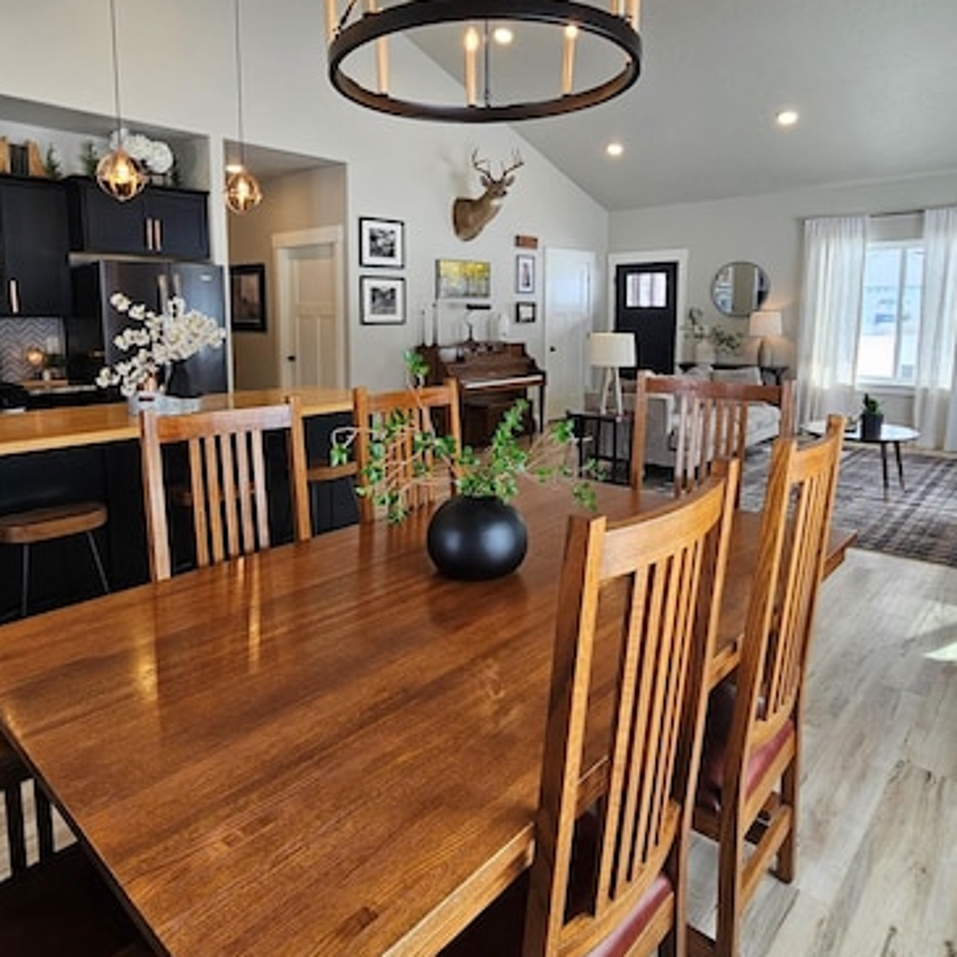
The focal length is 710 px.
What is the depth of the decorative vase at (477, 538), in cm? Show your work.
Opposite edges: (425, 540), (528, 540)
Actual size: about 22.2 cm
Size in pixels = 528 - 425 = 103 px
Depth = focal length * actual size / size in pixels = 710 * 22.2 / 103 = 153.0 cm
